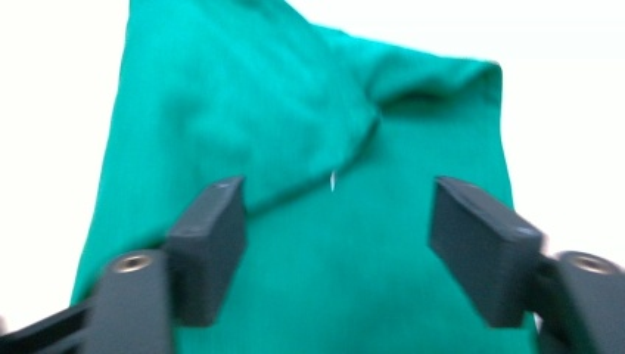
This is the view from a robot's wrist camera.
Query: For the point at (457, 208) and the point at (143, 126), which is farther from the camera?
(a) the point at (143, 126)
(b) the point at (457, 208)
Result: a
Query: Give me the range from the camera to the cloth at (310, 111).
(a) 9.7 cm
(b) 4.7 cm
(c) 20.3 cm
(d) 42.4 cm
Result: c
Query: Please report the distance between the lens and the point at (271, 317).
(a) 31.8 cm
(b) 69.0 cm
(c) 149.9 cm
(d) 14.6 cm
Result: d
Query: If I'm looking through this camera, how far away is the point at (208, 18)?
(a) 24.8 cm
(b) 48.6 cm
Result: a
Query: Let me know the depth of the point at (485, 136).
(a) 19.0 cm
(b) 37.1 cm
Result: a
